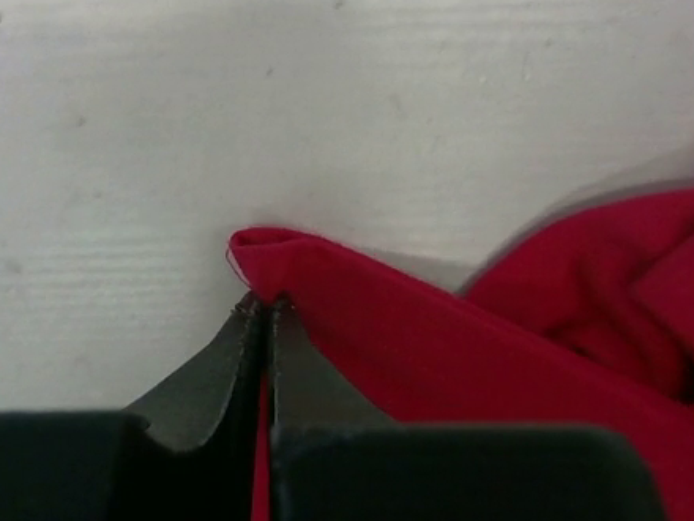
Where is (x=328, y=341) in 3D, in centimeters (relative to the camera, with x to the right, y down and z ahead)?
(-0.5, 1.9, 14.7)

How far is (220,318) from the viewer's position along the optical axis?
0.499ft

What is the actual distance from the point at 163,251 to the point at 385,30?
0.238ft

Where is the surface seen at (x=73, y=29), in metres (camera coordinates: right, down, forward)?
(-0.060, -0.051, 0.128)

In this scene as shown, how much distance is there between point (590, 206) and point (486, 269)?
2.8 cm

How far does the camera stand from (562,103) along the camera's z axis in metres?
0.143

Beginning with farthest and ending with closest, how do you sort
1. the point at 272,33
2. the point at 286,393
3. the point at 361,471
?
the point at 272,33
the point at 286,393
the point at 361,471

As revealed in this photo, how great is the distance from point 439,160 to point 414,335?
0.041 m

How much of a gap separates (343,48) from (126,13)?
4.8 cm

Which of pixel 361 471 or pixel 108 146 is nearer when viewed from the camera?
pixel 361 471

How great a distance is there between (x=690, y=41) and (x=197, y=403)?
0.432 feet

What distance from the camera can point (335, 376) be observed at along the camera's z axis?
9.7 cm

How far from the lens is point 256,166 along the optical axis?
141mm

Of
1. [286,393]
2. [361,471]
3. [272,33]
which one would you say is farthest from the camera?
[272,33]

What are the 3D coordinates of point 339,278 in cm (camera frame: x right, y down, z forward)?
(-0.2, 0.4, 14.2)

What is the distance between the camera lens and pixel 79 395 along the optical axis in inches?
6.12

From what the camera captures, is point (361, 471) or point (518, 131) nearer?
point (361, 471)

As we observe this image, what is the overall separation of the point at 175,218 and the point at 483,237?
0.074 m

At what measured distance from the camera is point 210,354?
10.5 cm

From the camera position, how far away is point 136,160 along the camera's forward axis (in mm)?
138

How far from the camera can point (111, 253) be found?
145 millimetres

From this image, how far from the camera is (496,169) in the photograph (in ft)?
0.479
